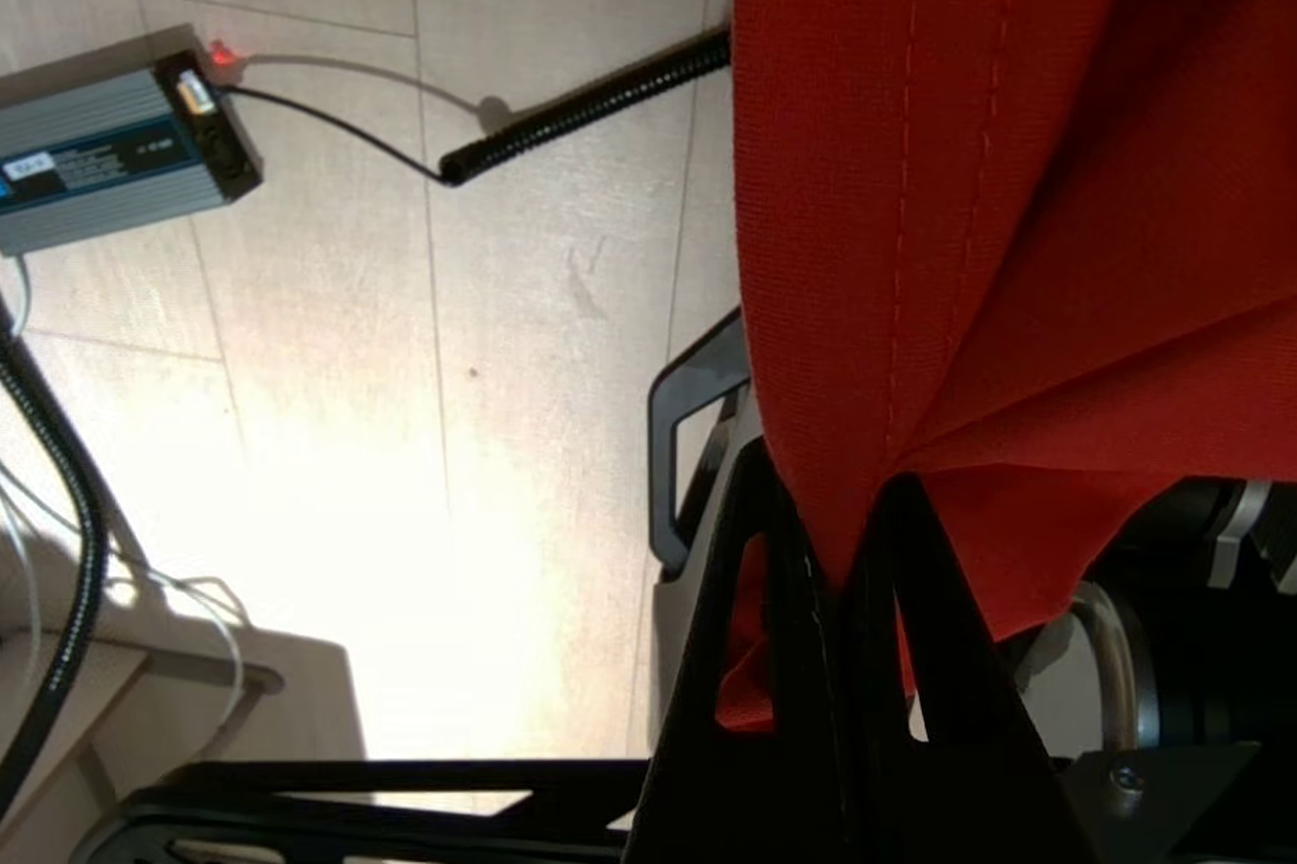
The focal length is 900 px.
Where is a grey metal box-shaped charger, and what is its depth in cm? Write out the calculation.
Location: (85, 156)
Endpoints: (65, 92), (105, 233)
Size in the image = sqrt((105 - 65)^2 + (233 - 92)^2) = 147 px
Physical size ≈ 11.7 cm
Distance from the camera = focal length * physical size / size in the image = 900 * 11.7 / 147 = 71.6 cm
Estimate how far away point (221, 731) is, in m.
1.195
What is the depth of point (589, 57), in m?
0.661
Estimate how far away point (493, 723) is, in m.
1.177
